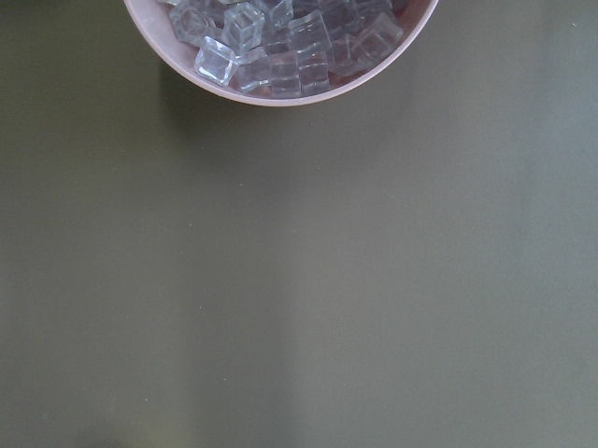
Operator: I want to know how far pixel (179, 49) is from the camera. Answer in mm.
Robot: About 286 mm.
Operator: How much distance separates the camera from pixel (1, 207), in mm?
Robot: About 368 mm.
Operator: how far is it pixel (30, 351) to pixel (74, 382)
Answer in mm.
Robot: About 47 mm.
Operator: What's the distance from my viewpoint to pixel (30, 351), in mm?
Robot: About 376 mm.
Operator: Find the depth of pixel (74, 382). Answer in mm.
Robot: About 375 mm.
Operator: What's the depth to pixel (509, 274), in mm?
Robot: About 345 mm.
